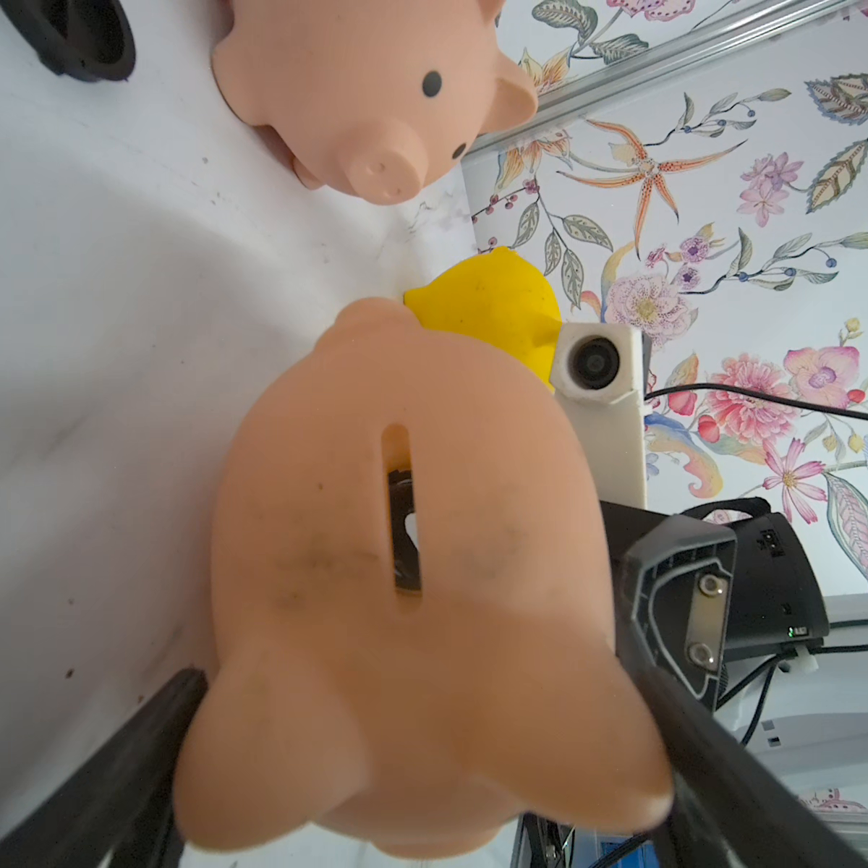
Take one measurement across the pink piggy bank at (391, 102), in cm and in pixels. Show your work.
Physical span ≈ 12.4 cm
Edge pixels: (227, 102), (537, 102)
Apparent span = 537 − 227 = 310 px
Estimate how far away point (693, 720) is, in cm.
7.9
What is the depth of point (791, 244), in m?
0.684
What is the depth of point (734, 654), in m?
0.218
